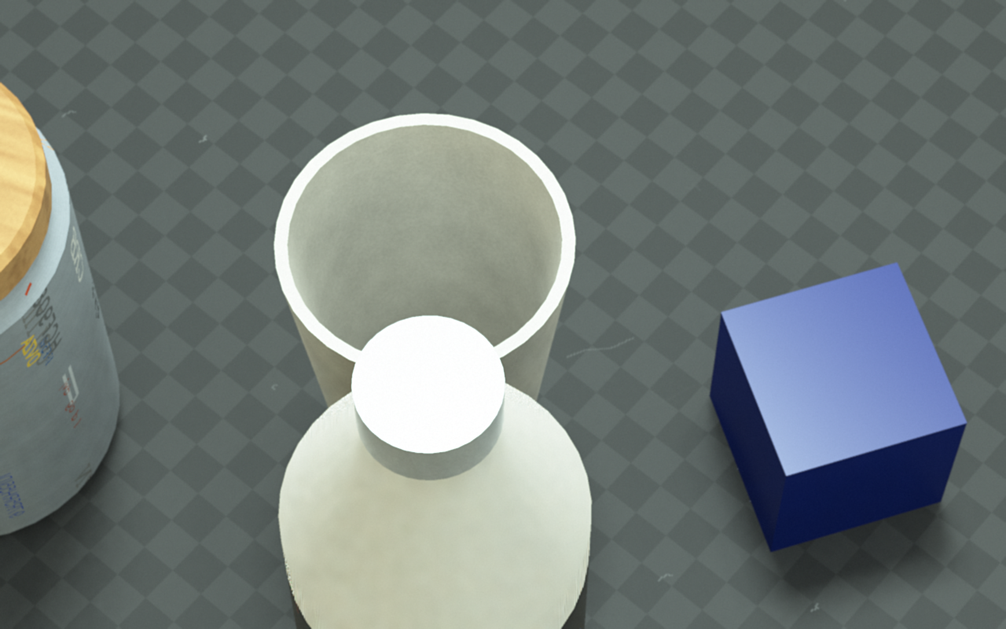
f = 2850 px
Q1. Figure out whether the bottle @ (435, 496) or the cube @ (835, 406) is nearer the camera.
A1. bottle

Q2. Next, the distance between the cup @ (425, 244) and the bottle @ (435, 496). Use centimeters. A rough figure will do.
A2. 18

Q3. Quick one: depth of pixel (523, 255), in centimeters? A rough figure will do.
A3. 73

Q4. What is the depth value of the cup @ (425, 244), in centimeters? A rough figure will do.
A4. 74

